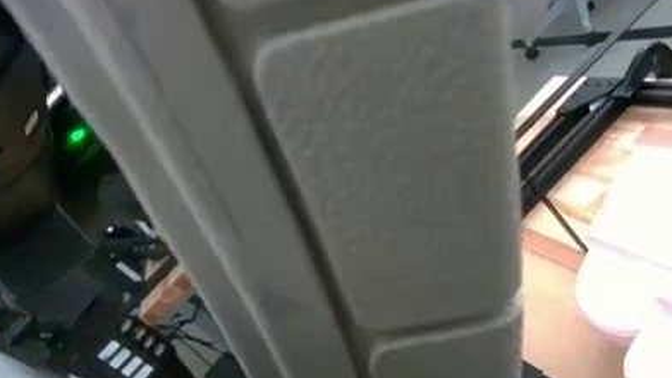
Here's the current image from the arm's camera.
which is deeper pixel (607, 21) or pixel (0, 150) Looks like pixel (607, 21).
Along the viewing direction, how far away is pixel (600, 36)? Estimated at 256 cm.
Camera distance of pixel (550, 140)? 68 cm or so.
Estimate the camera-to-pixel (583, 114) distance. 67 cm, roughly.
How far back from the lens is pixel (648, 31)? 230 cm, roughly.
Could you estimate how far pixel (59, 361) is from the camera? About 164 cm from the camera.
